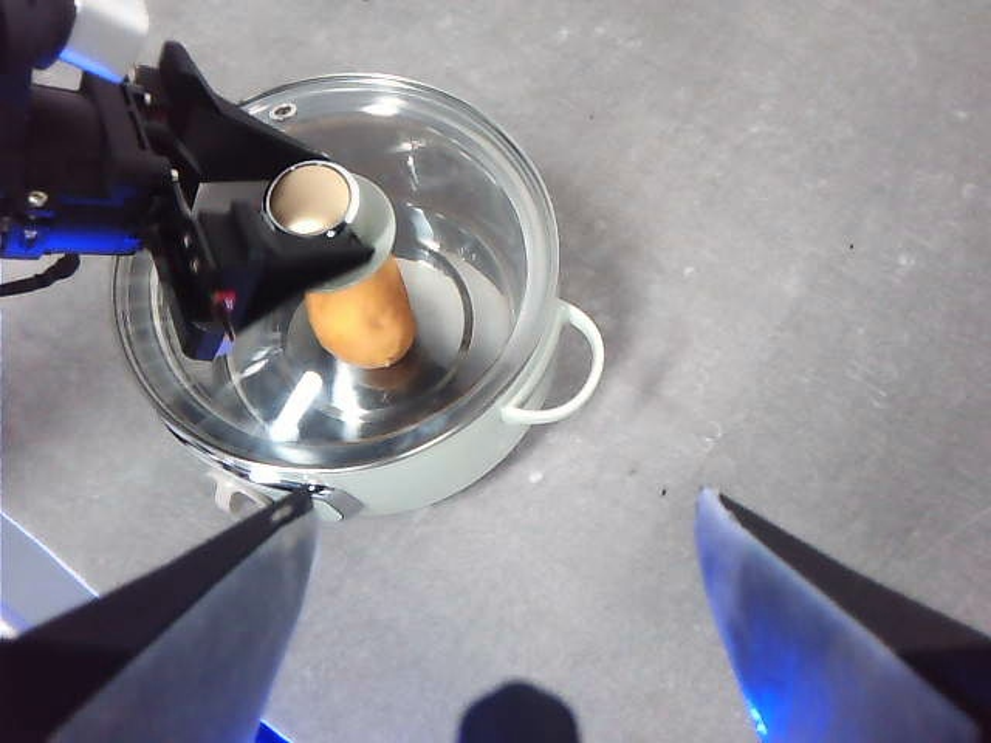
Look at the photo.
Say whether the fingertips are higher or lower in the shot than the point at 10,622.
In the shot, the fingertips appear higher than the point at 10,622.
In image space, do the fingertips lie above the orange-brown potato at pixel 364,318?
No.
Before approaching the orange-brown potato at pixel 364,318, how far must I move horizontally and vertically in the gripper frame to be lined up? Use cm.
It's 8.3 cm left and 4.8 cm down.
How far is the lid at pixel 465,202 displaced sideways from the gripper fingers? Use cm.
About 2.6 cm left, I think.
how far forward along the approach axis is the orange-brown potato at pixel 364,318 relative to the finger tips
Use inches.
Something like 10.9 in.
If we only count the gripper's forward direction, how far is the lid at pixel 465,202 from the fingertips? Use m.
0.334 m ahead.
